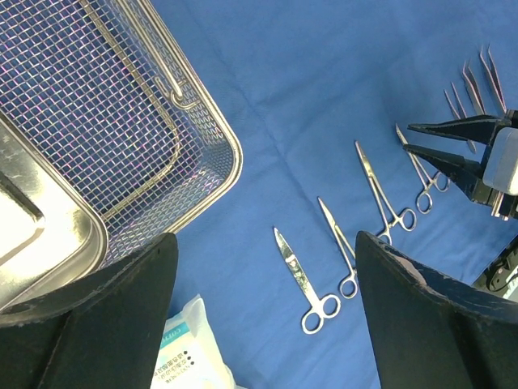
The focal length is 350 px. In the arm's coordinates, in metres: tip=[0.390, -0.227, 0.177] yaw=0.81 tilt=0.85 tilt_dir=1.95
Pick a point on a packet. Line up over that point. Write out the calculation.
Packet: at (183, 352)
Where the gripper would land: (204, 206)
Gap right in the picture: about -0.012 m
Gap up in the picture: about -0.121 m
Picture right, in the arm's axes = (cos(yaw), sin(yaw)) = (cos(0.81), sin(0.81)) = (0.689, 0.724)
Picture up, in the arm's axes = (-sin(yaw), cos(yaw)) = (-0.724, 0.689)
Move = gap right * picture right + gap up * picture up = -0.012 * (0.689, 0.724) + (-0.121) * (-0.724, 0.689) = (0.079, -0.092) m
New position = tip + move = (0.390, -0.227) + (0.079, -0.092) = (0.469, -0.319) m
Distance to move = sqrt(0.079^2 + (-0.092)^2) = 0.121 m
Lined up already (within 0.02 m)? 0.121 >= 0.02, so no
